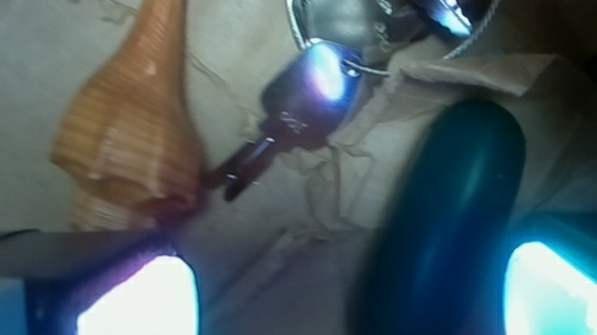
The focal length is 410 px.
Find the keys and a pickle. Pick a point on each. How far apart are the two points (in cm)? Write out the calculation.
Keys: pixel (370, 9), depth: about 10.2 cm
Pickle: pixel (441, 236), depth: about 9.1 cm
Gap in the image plane: about 5.6 cm
Depth gap = 10.2 - 9.1 = 1.1 cm
Straight-line distance = sqrt(gap in the image plane^2 + depth gap^2) = sqrt(5.6^2 + 1.1^2) = 5.7 cm
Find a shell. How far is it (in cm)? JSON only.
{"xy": [124, 133], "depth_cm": 8.1}
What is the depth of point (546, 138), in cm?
10.3
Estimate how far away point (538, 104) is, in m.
0.103
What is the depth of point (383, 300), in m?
0.095
